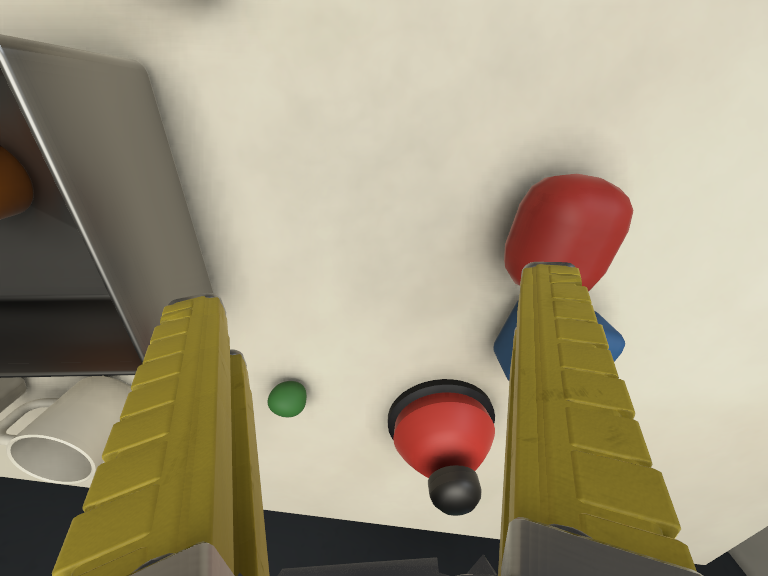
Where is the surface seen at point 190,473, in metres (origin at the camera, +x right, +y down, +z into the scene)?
(-0.039, 0.037, 0.066)

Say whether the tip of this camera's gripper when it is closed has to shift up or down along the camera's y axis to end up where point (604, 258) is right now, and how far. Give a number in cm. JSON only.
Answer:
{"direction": "up", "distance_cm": 3.8}

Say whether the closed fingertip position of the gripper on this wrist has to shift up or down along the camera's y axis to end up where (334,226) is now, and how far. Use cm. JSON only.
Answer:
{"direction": "up", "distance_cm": 7.6}

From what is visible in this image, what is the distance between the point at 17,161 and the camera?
0.283 m

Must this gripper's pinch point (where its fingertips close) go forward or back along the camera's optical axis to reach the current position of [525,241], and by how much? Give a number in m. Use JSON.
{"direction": "forward", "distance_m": 0.135}

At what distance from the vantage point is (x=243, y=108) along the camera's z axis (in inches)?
10.89

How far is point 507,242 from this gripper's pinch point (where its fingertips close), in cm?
21.4

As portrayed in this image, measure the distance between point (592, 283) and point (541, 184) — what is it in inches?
3.82

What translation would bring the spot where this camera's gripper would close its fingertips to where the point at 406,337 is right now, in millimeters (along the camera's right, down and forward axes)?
(31, 46, 251)

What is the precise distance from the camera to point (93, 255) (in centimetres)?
21.0

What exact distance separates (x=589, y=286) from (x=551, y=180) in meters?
0.098

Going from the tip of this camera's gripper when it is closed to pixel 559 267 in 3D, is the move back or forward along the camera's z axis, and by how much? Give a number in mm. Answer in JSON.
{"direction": "back", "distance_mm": 22}

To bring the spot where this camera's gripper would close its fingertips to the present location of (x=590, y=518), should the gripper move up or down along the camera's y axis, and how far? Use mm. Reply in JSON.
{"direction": "down", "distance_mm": 22}

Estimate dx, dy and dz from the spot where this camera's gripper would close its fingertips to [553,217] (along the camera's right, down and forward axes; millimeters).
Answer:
(139, -70, 115)

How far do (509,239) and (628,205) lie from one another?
3.61 inches

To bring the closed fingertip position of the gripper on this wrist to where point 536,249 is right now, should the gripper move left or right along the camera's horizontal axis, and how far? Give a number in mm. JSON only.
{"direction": "right", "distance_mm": 132}

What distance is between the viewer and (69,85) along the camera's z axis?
0.193 meters

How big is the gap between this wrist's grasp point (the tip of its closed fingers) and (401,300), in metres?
0.227

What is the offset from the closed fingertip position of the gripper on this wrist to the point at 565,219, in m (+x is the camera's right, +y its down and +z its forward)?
(0.146, -0.068, 0.111)

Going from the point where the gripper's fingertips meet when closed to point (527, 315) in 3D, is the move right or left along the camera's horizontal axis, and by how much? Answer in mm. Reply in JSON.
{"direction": "right", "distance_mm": 49}
